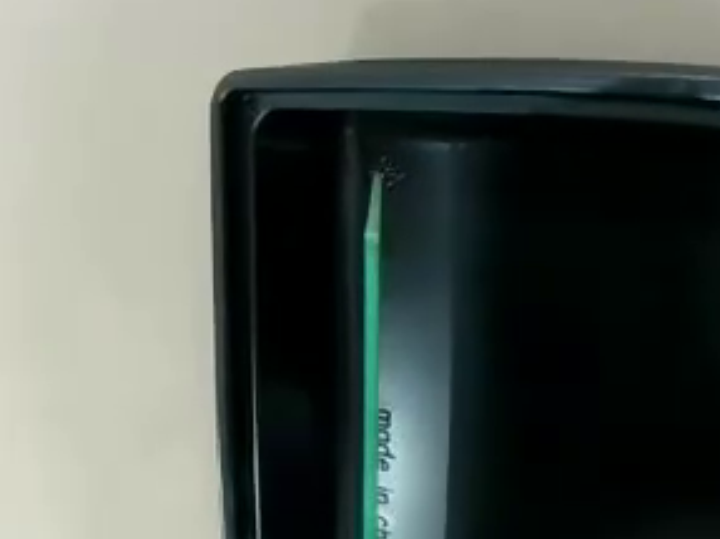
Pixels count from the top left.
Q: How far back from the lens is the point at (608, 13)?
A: Approx. 15.6 centimeters.
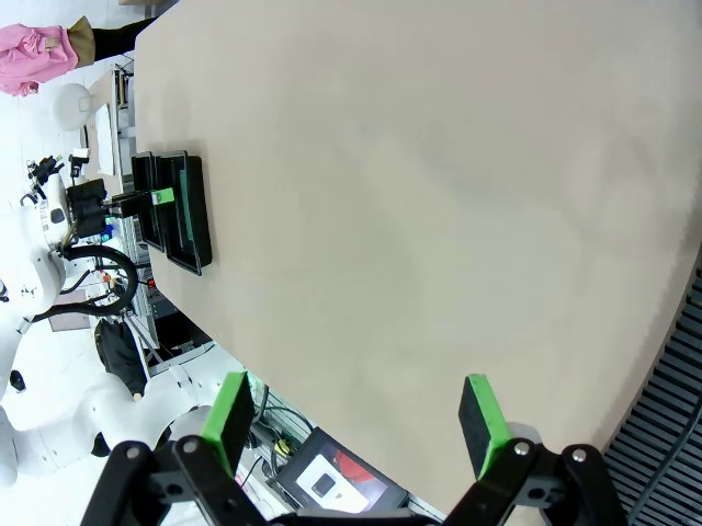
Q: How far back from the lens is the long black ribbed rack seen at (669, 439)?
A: Approx. 17.2 centimeters.
